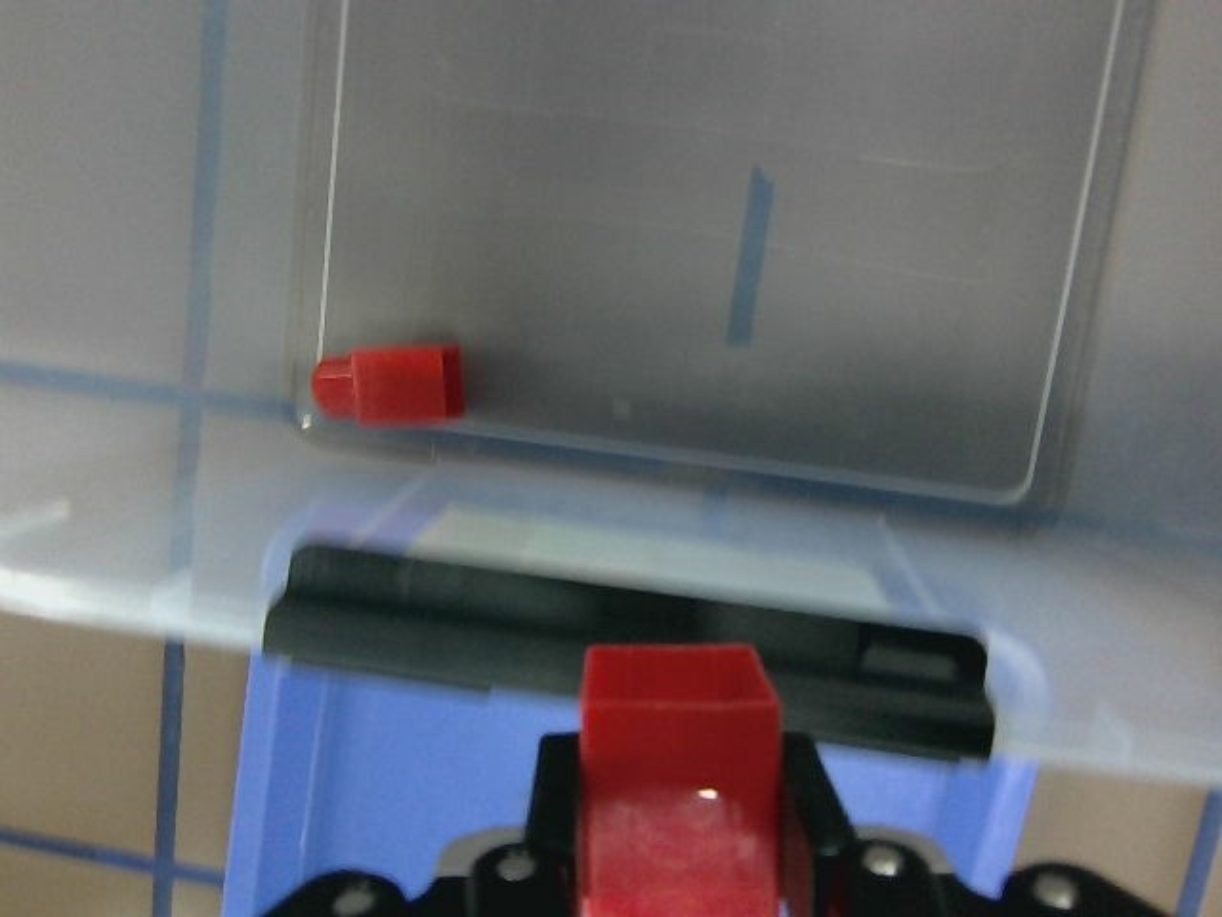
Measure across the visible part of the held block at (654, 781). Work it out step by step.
True size ≈ 3.1 cm
Edges: (583, 781), (778, 781)
Size in the image = 778 − 583 = 195 px
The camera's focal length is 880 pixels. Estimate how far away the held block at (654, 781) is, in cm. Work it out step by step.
Depth = focal length × true size / size in the image = 880 × 3.1 / 195 = 14.0 cm
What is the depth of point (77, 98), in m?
0.376
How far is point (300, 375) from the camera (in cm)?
38.5
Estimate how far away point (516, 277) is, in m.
0.370
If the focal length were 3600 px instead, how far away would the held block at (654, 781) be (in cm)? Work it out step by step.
Depth = focal length × true size / size in the image = 3600 × 3.1 / 195 = 57.2 cm
